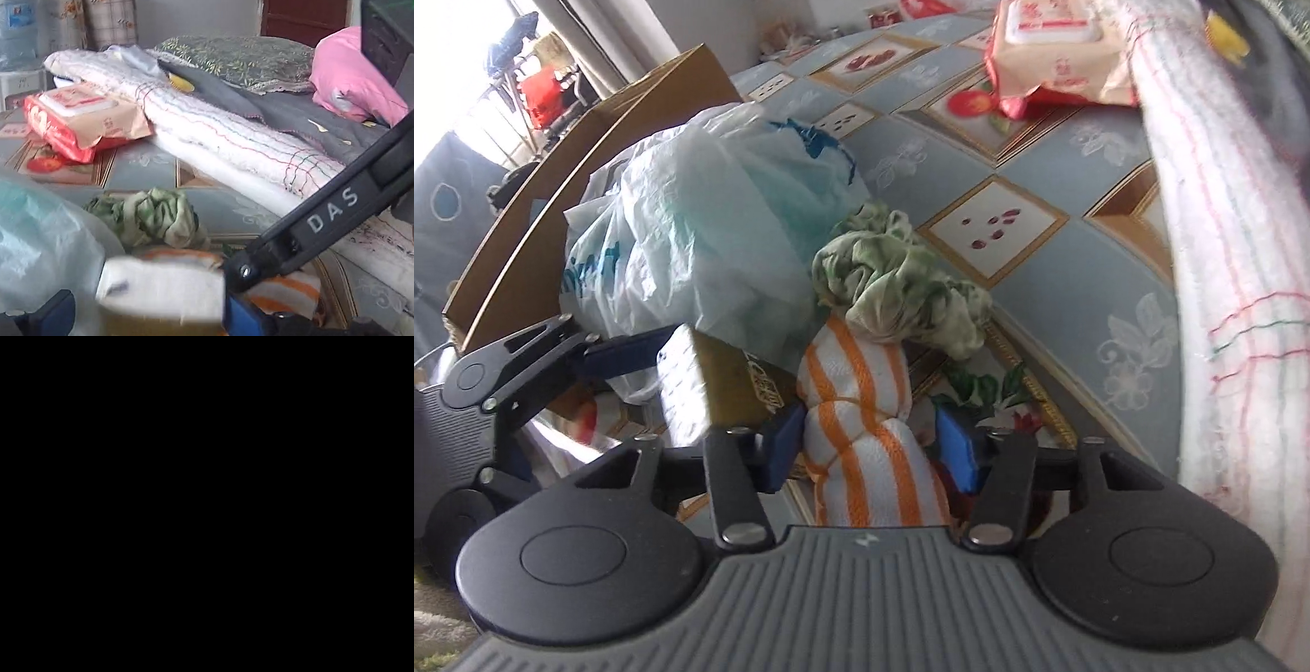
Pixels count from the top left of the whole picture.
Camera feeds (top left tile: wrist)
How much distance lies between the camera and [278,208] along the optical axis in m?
0.32

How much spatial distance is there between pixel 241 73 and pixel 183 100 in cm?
25.3

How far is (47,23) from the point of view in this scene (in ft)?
5.09

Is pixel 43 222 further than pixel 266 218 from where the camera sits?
No

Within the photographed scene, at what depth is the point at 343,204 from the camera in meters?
0.12

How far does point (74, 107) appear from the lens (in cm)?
41.1

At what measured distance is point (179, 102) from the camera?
0.43 m

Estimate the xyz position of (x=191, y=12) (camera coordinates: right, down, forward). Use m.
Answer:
(-0.074, -1.071, 2.287)

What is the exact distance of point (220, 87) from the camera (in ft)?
1.64

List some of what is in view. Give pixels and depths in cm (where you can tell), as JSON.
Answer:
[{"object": "tissue pack", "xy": [159, 302]}, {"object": "red wipes pack", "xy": [77, 118], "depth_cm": 39.9}]

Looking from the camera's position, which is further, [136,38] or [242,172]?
[136,38]

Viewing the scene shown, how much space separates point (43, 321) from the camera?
93 mm

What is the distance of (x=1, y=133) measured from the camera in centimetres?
46.7

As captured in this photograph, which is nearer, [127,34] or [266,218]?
[266,218]

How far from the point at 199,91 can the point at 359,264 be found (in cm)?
35.1

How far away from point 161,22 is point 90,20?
554 mm

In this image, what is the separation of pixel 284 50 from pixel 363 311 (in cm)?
73.8

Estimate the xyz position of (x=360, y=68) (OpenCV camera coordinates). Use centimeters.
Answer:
(28.1, -18.5, 58.6)
